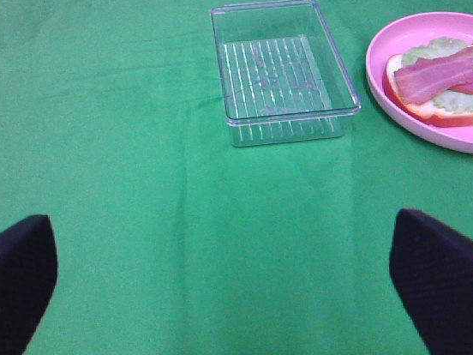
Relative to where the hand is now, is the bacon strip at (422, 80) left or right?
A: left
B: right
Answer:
B
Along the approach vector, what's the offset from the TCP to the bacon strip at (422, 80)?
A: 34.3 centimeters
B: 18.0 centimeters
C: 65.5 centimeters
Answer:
A
